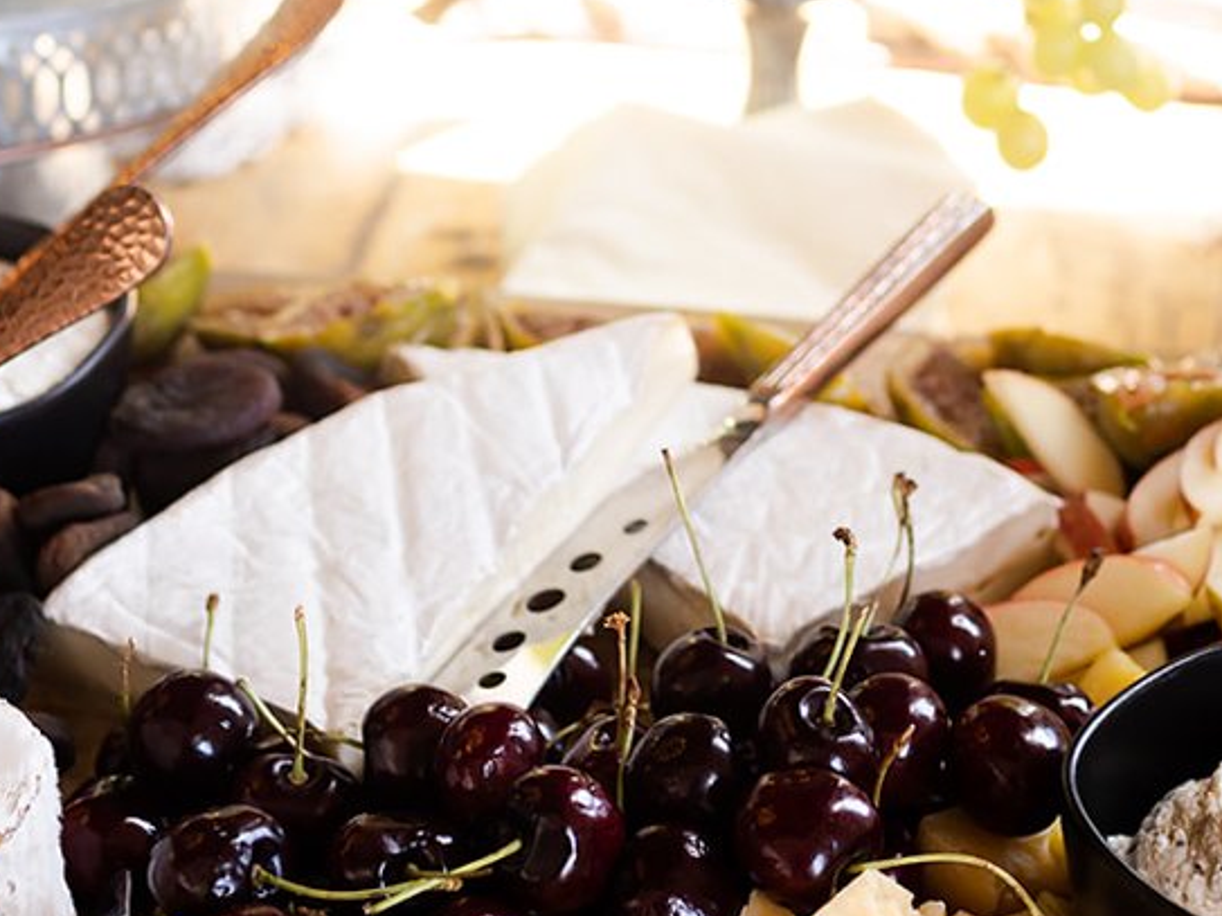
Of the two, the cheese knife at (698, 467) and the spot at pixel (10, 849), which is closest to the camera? the spot at pixel (10, 849)
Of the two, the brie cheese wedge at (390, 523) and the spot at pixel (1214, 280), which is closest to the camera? the brie cheese wedge at (390, 523)
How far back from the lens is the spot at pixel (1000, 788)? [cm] 86.9 cm
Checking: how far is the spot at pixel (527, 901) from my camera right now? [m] 0.841 m
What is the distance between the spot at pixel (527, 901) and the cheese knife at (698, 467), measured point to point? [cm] 14.1 cm
